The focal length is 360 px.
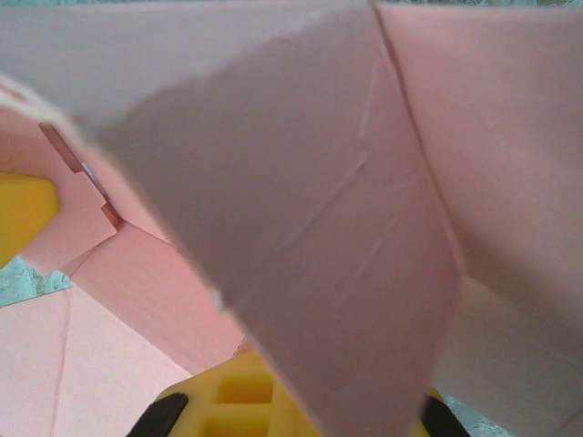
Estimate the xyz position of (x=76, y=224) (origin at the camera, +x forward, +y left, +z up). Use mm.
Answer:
(166, 102, -3)

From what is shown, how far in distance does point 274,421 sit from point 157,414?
0.020 m

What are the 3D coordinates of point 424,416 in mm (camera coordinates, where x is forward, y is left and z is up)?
(56, -21, -31)

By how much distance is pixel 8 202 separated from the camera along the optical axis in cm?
13.0

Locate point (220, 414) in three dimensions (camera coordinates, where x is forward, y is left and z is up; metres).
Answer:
(0.059, 0.012, -0.033)

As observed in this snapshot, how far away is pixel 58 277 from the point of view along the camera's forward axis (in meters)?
0.277

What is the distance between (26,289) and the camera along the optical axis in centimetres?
28.8

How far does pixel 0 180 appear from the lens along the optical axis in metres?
0.128

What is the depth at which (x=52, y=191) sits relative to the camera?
15.3 cm

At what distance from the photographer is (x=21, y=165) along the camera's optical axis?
0.143 metres

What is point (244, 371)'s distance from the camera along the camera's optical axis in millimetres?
73

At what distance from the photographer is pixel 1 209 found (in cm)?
12.7

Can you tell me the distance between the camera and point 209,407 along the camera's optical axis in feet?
0.197
